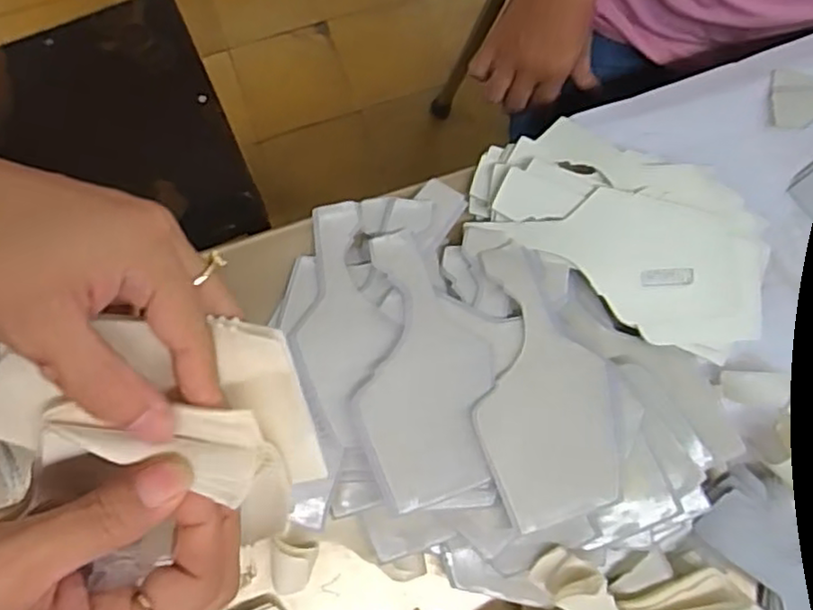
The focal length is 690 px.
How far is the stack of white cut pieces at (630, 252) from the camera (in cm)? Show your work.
Opposite edges: (482, 155), (759, 334)
True size ≈ 23.9 cm
Size in pixels = √((759 - 482)² + (334 - 155)²) = 330 px
Depth = focal length · true size / size in pixels = 690 · 23.9 / 330 = 50.0 cm
